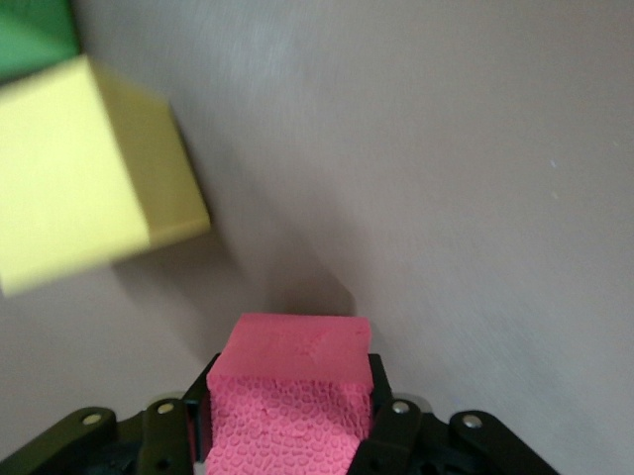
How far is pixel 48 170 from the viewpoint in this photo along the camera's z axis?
5.12 inches

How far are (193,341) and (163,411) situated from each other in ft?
0.282

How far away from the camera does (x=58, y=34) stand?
6.72 inches

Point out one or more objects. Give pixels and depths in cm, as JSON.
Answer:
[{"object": "red block", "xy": [293, 401], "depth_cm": 12.6}]

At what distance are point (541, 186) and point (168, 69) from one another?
0.185m

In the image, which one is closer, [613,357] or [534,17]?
[534,17]

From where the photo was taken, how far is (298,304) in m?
0.193

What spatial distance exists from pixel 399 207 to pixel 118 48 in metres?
0.154

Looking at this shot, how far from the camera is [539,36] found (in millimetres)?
171

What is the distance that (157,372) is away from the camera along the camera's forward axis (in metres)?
0.201

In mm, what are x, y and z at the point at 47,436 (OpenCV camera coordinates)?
(-71, 51, 100)

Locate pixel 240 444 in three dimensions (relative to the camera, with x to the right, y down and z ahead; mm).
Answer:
(-27, 69, 129)

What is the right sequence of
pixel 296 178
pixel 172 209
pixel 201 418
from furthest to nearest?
pixel 296 178 > pixel 172 209 > pixel 201 418

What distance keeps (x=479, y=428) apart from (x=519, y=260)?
109 mm

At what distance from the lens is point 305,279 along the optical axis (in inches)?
7.54

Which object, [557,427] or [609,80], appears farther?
[557,427]

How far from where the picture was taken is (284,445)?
0.418 ft

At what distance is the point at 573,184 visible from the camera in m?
0.180
